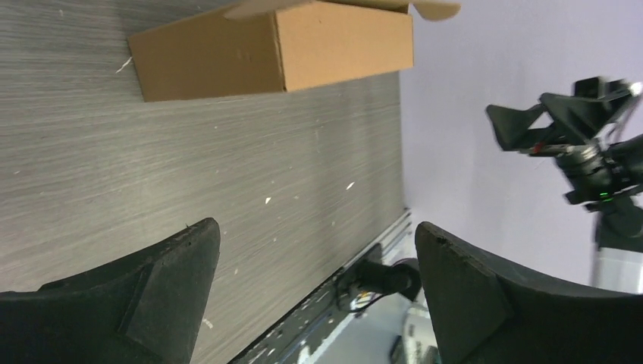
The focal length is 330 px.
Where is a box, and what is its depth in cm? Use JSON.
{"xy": [260, 45], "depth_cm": 22.0}
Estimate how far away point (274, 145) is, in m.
0.48
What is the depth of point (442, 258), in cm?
11.2
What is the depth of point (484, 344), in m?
0.08
